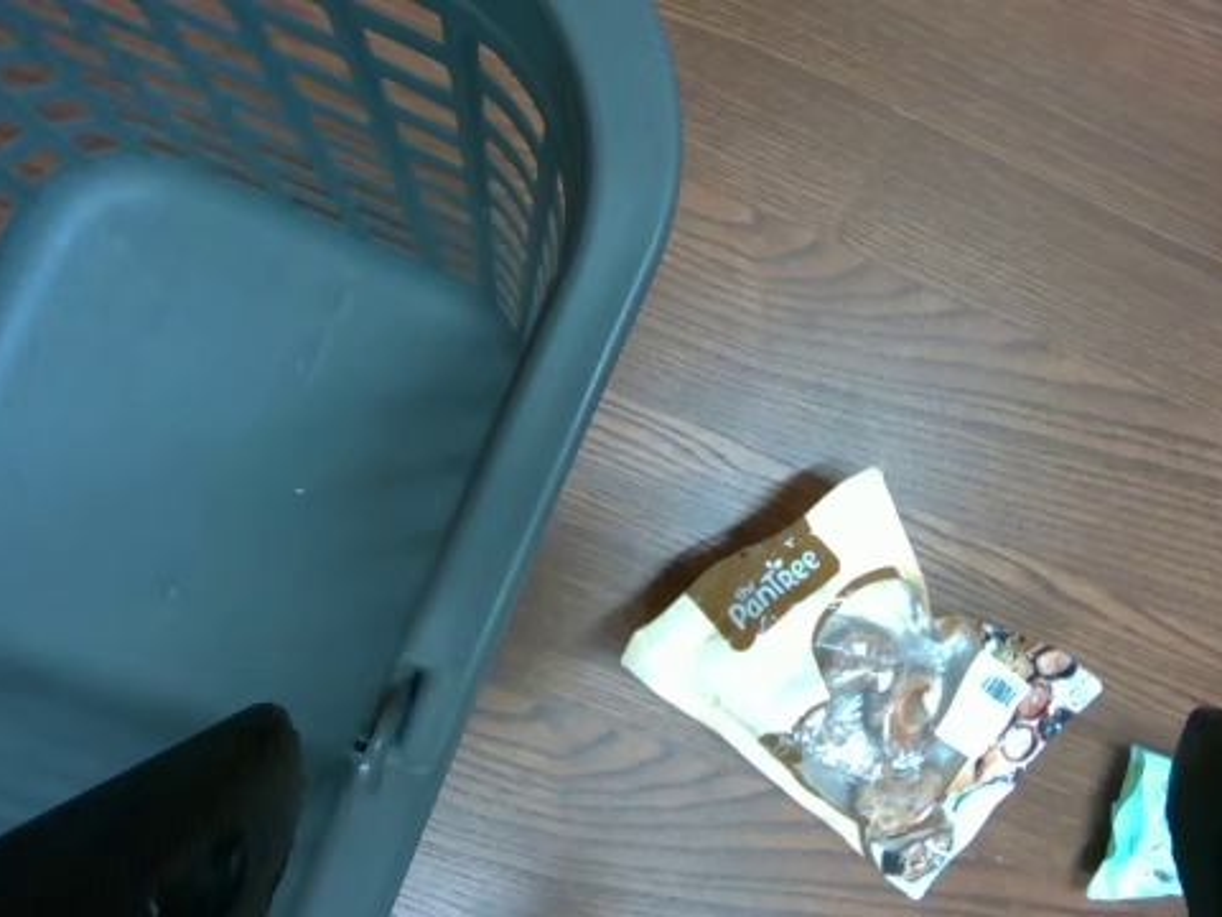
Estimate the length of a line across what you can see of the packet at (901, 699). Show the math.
Physical size ≈ 19.7 cm
Edges: (735, 554), (1009, 794)
Size in the image = √((1009 − 735)² + (794 − 554)²) = 364 px
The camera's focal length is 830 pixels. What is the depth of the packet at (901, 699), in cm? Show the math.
Depth = focal length × physical size / size in the image = 830 × 19.7 / 364 = 44.9 cm
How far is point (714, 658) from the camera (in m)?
0.408
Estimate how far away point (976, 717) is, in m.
0.425
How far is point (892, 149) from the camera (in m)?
0.468
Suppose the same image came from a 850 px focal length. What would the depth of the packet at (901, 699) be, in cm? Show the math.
Depth = focal length × physical size / size in the image = 850 × 19.7 / 364 = 46.0 cm
